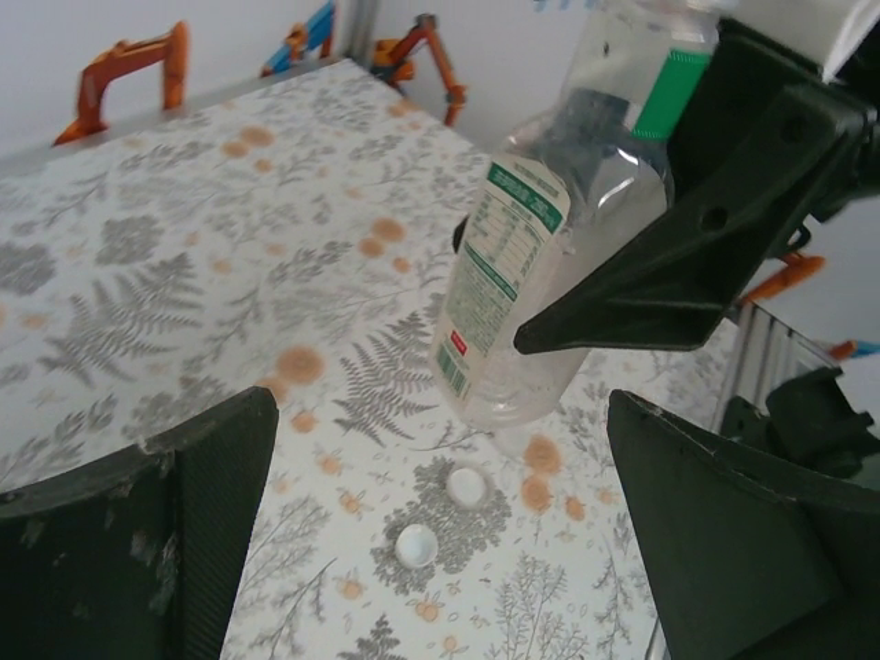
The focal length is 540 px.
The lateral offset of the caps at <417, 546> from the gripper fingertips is 1.5 centimetres left.
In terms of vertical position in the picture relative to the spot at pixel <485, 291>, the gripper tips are further down.
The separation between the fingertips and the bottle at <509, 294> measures 7.5 centimetres.
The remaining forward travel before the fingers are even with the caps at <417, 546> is 5.7 centimetres.
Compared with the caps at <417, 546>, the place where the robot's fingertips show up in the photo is higher.
